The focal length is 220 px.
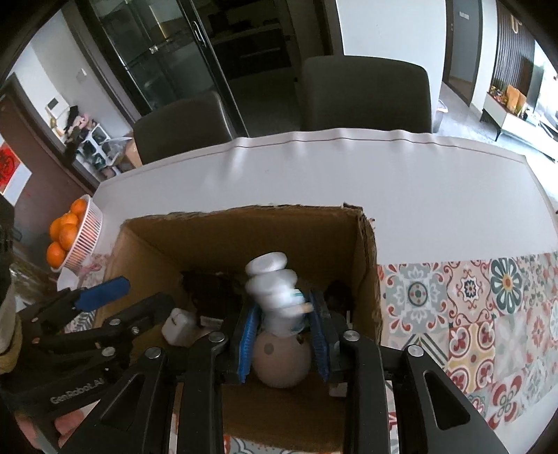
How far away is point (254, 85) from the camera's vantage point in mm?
2242

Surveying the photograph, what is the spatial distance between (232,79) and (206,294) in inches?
134.40

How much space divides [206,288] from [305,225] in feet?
0.535

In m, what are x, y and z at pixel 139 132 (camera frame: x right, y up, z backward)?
(-0.457, 0.346, -0.512)

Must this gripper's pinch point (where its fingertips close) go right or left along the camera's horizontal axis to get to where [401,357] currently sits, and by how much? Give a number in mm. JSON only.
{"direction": "right", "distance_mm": 46}

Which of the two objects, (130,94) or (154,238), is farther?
(130,94)

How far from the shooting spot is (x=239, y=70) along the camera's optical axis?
2328 millimetres

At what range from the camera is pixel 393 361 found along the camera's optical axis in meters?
0.065

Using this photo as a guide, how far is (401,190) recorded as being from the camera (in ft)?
1.000

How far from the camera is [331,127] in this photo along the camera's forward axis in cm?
54.1

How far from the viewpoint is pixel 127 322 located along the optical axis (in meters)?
0.092

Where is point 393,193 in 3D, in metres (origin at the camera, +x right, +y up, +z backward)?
(0.179, 0.076, -0.306)

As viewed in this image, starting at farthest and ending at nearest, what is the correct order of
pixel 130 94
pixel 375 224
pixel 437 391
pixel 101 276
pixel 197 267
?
1. pixel 130 94
2. pixel 101 276
3. pixel 375 224
4. pixel 197 267
5. pixel 437 391

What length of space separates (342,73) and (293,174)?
357mm

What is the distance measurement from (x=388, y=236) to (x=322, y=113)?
0.426 metres

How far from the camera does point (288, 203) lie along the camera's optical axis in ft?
1.120

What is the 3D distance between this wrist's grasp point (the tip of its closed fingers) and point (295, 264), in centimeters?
9.1

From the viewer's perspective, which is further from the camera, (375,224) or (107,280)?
(375,224)

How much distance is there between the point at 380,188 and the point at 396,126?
1.057ft

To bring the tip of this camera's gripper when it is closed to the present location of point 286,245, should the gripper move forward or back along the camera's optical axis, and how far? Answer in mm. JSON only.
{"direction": "forward", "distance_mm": 57}

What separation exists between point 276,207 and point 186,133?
50.8 centimetres

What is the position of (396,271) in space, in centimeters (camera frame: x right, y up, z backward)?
(14.9, -4.0, -25.2)

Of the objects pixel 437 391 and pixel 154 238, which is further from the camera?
pixel 154 238

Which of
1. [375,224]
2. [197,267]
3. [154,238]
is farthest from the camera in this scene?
[375,224]

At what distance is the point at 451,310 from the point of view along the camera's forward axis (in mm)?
207

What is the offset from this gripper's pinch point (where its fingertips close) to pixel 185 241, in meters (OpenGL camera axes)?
(-0.100, 0.036, -0.077)

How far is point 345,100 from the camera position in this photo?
47.3cm
